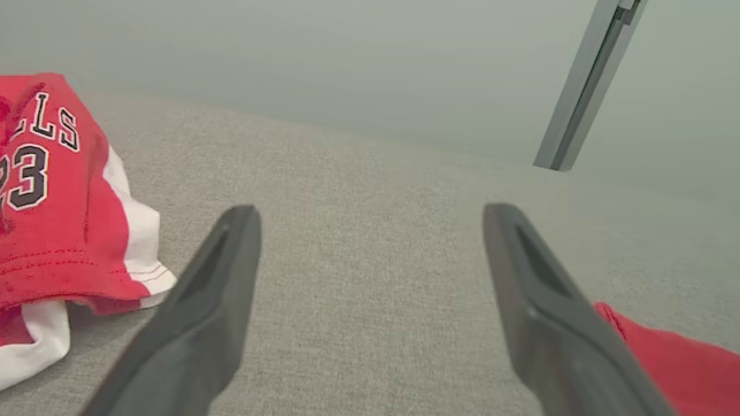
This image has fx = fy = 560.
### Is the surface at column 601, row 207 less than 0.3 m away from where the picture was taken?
no

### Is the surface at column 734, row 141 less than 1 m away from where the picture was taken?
yes

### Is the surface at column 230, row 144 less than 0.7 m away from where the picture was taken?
yes

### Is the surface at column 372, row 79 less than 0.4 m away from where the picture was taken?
no

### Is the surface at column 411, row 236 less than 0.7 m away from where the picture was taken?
yes

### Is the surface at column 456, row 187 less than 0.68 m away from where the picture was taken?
yes

